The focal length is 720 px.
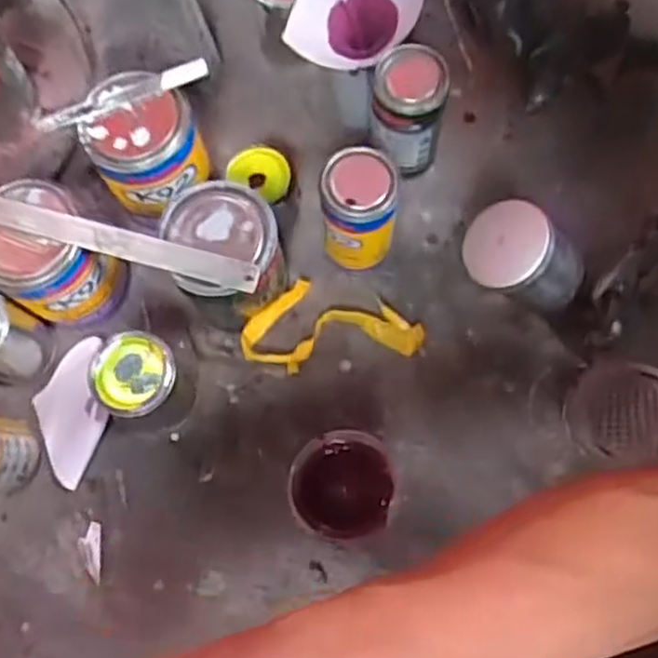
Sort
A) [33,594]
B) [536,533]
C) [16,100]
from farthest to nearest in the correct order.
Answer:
[16,100] > [33,594] > [536,533]

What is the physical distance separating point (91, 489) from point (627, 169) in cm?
64.2

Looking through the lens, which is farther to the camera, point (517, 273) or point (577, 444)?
point (577, 444)

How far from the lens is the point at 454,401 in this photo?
69.8 cm

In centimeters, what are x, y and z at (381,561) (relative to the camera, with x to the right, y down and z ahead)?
(4.7, 21.0, 65.5)

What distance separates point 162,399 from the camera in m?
0.624

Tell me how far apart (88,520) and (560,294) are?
0.481 meters

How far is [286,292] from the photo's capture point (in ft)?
2.268

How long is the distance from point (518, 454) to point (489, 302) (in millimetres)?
148

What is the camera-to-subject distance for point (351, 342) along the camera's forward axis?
71.1cm

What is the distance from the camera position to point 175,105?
63.1 cm

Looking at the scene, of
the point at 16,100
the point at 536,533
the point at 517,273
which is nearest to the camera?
the point at 536,533

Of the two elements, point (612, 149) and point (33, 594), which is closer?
point (33, 594)

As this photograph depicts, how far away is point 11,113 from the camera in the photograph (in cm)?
74.9

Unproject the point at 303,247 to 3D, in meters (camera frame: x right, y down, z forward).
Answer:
(-0.025, -0.082, 0.720)

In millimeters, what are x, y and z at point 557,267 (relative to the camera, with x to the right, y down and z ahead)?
(196, -53, 615)

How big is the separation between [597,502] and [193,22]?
0.578m

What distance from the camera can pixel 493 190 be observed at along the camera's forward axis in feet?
2.541

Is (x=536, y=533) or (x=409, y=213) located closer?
(x=536, y=533)

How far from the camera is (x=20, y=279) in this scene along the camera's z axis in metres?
0.615

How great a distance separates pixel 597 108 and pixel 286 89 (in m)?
0.325

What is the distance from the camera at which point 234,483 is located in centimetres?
69.2

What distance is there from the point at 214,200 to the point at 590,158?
0.410 meters
